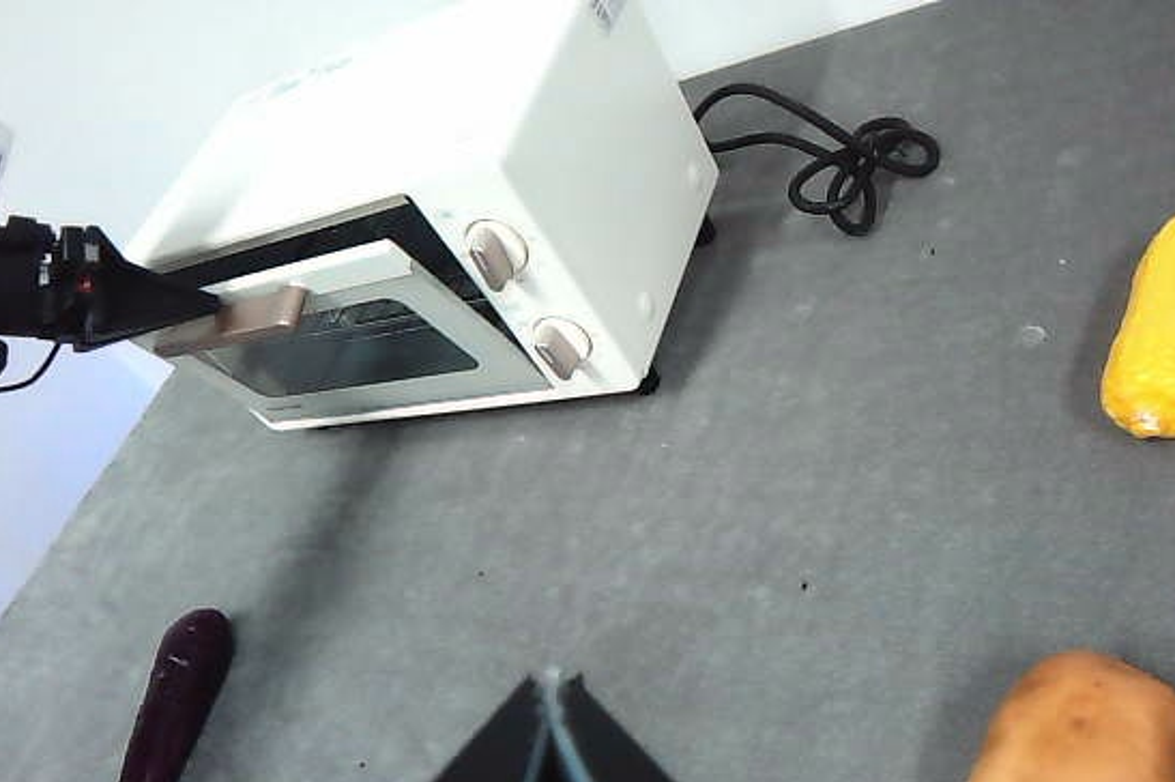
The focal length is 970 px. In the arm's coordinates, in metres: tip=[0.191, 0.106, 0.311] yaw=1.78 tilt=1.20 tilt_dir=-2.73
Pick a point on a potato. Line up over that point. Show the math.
Potato: pixel (1079, 770)
Spot straight below the gripper: below the picture
Offset right in the picture ≈ 0.076 m
Offset up in the picture ≈ 0.094 m
Picture right, in the arm's axes = (cos(yaw), sin(yaw)) = (cos(1.78), sin(1.78)) = (-0.208, 0.978)
Picture up, in the arm's axes = (-sin(yaw), cos(yaw)) = (-0.978, -0.208)
Move = offset right · picture right + offset up · picture up = 0.076 · (-0.208, 0.978) + 0.094 · (-0.978, -0.208) = (-0.108, 0.055) m
New position = tip + move = (0.191, 0.106) + (-0.108, 0.055) = (0.083, 0.161) m
Distance to move = √((-0.108)² + 0.055²) = 0.121 m
Lined up before moving (within 0.02 m)? 0.121 ≥ 0.02, so no
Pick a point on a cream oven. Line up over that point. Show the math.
Cream oven: pixel (480, 151)
Spot straight below the gripper: below the picture
Offset right in the picture ≈ -0.085 m
Offset up in the picture ≈ 0.401 m
Picture right, in the arm's axes = (cos(yaw), sin(yaw)) = (cos(1.78), sin(1.78)) = (-0.208, 0.978)
Picture up, in the arm's axes = (-sin(yaw), cos(yaw)) = (-0.978, -0.208)
Move = offset right · picture right + offset up · picture up = -0.085 · (-0.208, 0.978) + 0.401 · (-0.978, -0.208) = (-0.374, -0.167) m
New position = tip + move = (0.191, 0.106) + (-0.374, -0.167) = (-0.183, -0.061) m
Distance to move = √((-0.374)² + (-0.167)²) = 0.410 m
Lined up before moving (within 0.02 m)? 0.410 ≥ 0.02, so no
